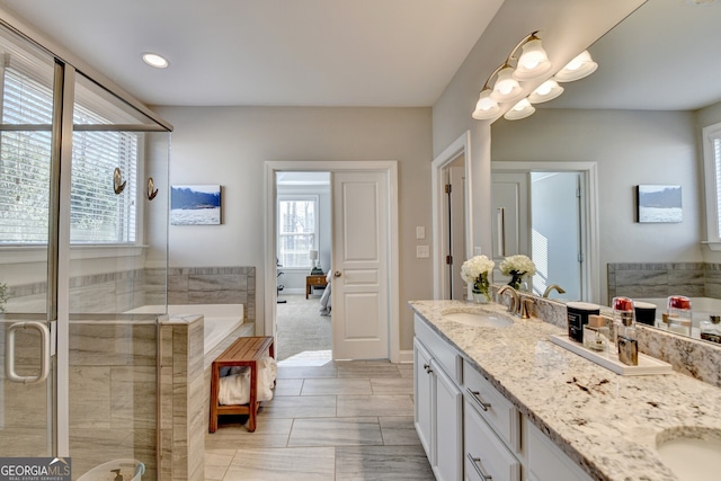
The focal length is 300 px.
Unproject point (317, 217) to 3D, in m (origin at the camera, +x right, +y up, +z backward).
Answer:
(-1.04, 0.54, -7.20)

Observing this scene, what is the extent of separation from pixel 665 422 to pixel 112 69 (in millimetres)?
3724

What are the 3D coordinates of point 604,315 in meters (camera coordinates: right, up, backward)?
(0.95, -0.30, -1.17)

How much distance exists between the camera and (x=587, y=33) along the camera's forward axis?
1.27 metres

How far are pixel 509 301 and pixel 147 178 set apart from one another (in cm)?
232

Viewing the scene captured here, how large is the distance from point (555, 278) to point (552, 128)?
73 cm

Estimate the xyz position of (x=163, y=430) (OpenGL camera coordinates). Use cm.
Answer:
(-98, -95, -150)

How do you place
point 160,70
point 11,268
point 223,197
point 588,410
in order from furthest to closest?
point 223,197 > point 160,70 > point 11,268 > point 588,410

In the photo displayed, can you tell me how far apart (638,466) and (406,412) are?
6.31 feet

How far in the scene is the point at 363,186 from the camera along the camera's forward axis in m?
3.23

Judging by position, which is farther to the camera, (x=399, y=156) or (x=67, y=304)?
(x=399, y=156)

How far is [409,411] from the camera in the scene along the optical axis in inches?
87.4

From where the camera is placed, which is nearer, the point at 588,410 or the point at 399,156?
the point at 588,410

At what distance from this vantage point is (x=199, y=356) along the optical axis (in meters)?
1.64

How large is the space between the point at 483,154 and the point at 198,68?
2360 millimetres

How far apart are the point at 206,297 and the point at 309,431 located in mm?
1769

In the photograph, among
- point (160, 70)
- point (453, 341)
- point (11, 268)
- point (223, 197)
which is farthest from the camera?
point (223, 197)

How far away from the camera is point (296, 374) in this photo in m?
2.85

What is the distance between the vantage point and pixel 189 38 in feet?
6.95

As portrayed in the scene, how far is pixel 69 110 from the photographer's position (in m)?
1.27

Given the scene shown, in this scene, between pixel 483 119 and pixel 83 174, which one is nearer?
pixel 83 174

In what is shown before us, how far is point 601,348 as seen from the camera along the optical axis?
1019mm

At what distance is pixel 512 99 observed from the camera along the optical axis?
1724 mm
